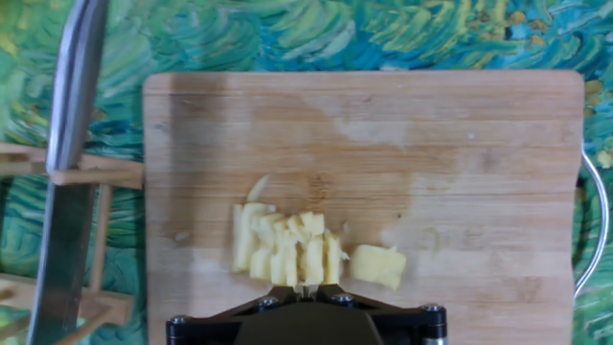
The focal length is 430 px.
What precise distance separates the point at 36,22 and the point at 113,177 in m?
0.149

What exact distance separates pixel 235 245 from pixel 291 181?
67 mm

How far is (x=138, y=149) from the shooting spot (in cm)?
35.6

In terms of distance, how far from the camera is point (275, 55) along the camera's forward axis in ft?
1.142

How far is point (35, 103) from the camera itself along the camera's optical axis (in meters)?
0.357

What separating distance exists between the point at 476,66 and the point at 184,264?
280mm

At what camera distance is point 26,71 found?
1.164 ft

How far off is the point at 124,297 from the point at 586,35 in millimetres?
423

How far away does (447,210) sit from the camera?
0.336 metres

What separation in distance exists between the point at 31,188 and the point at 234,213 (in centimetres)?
17.5

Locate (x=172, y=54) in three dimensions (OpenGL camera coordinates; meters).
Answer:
(-0.111, 0.101, -0.351)

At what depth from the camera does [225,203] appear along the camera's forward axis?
13.46 inches

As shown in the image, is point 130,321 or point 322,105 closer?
point 322,105

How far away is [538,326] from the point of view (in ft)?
1.117

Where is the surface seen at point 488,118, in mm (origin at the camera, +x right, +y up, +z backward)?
(137, 46, -331)

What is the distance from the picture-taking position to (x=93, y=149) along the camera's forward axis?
35.8 centimetres

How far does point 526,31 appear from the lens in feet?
1.109

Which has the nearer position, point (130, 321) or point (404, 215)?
point (404, 215)

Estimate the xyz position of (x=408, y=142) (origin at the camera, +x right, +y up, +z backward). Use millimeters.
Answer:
(76, 28, -334)

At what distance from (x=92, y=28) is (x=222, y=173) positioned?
0.132 meters
